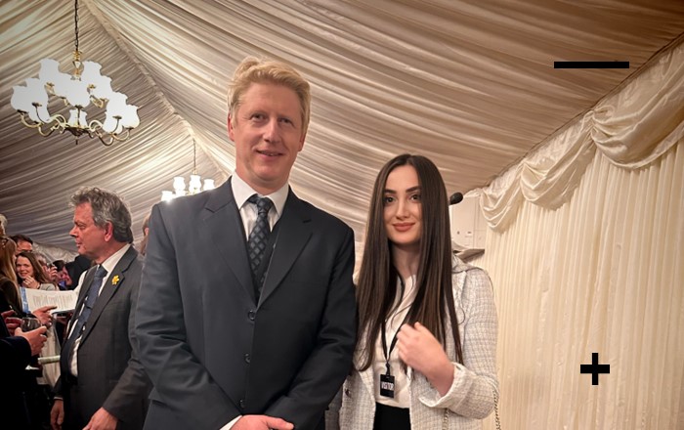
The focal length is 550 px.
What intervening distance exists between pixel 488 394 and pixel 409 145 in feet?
8.08

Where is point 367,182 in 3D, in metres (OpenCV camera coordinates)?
(0.23, -0.29, 4.88)

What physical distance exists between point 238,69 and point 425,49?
1.31 meters

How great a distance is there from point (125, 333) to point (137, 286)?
0.21m

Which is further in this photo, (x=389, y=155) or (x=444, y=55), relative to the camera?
(x=389, y=155)

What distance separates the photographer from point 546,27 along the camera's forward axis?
2.01 metres

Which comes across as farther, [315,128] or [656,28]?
[315,128]

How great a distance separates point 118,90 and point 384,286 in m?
6.25

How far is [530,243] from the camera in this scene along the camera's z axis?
364cm

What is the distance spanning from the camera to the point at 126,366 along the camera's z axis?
2.36 m

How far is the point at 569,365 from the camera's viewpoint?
274 cm

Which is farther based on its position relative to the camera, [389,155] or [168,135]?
[168,135]

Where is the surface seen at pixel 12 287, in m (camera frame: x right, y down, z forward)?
(-1.68, 0.37, 2.79)

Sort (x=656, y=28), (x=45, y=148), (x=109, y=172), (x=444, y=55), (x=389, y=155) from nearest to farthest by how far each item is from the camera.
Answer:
(x=656, y=28) < (x=444, y=55) < (x=389, y=155) < (x=45, y=148) < (x=109, y=172)

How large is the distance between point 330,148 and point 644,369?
2831mm

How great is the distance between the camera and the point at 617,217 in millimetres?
2463

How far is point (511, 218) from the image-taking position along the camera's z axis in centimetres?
417

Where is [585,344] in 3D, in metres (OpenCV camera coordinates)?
(1.15, 0.61, 2.59)

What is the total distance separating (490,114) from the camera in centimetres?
291

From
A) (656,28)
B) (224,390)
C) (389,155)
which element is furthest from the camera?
(389,155)

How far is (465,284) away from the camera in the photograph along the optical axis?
1542 millimetres

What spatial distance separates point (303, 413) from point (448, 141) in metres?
2.49

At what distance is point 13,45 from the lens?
5.07 m
